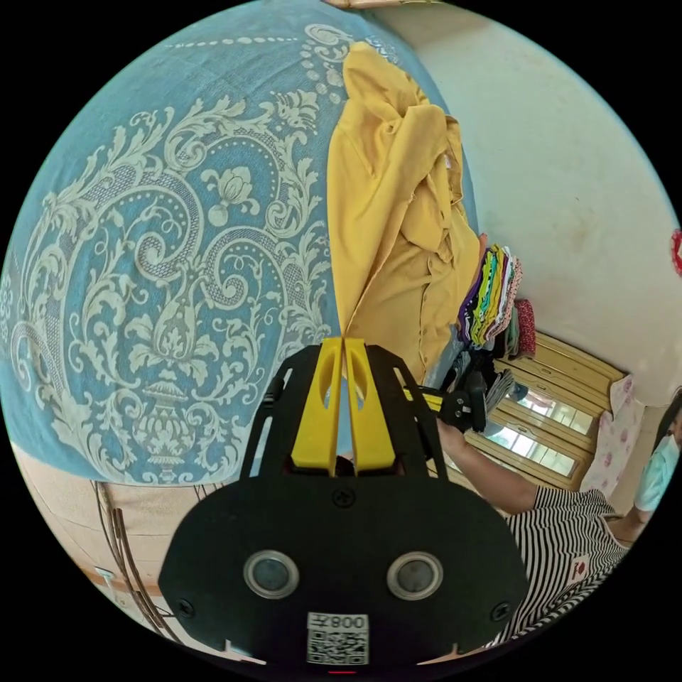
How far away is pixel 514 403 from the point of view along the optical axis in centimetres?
126.1

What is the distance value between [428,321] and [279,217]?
0.47 meters

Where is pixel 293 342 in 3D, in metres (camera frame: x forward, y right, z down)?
(0.254, -0.063, -0.006)

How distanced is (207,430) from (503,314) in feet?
3.21

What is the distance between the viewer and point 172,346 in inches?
5.87

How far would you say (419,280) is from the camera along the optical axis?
406mm

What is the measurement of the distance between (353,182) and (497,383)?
1.24 m

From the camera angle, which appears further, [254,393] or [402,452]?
[254,393]

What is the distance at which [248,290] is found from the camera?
190 mm

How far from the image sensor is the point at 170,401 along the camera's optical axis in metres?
0.16

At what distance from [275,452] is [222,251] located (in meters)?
0.18

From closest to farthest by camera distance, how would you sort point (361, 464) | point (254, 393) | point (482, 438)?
point (361, 464), point (254, 393), point (482, 438)

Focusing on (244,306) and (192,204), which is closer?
(192,204)

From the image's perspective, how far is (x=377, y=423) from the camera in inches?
2.91

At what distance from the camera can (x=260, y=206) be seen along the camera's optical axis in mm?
163

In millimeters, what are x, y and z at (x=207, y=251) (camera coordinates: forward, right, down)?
(146, -123, -87)

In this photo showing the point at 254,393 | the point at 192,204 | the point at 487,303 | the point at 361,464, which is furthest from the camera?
the point at 487,303

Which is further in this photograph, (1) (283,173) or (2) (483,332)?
(2) (483,332)

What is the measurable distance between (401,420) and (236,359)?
0.19m

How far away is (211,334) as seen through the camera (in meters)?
0.18

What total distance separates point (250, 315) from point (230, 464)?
0.21 meters

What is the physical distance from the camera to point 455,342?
987 mm

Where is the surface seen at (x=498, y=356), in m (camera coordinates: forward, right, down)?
(1.081, 1.027, 0.061)
